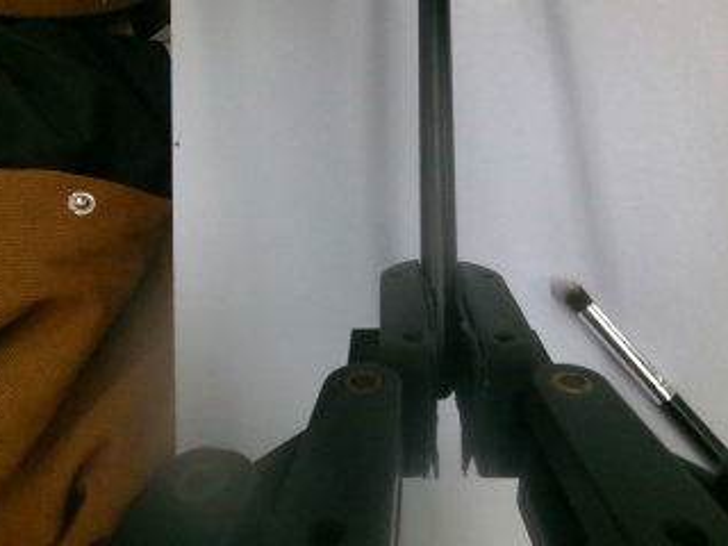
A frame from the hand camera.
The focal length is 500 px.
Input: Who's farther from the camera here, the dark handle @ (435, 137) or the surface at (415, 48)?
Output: The surface at (415, 48)
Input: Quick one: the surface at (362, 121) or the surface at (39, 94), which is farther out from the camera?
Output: The surface at (39, 94)
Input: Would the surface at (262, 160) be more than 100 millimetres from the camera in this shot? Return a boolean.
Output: True
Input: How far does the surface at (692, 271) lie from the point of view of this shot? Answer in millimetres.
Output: ~170 millimetres
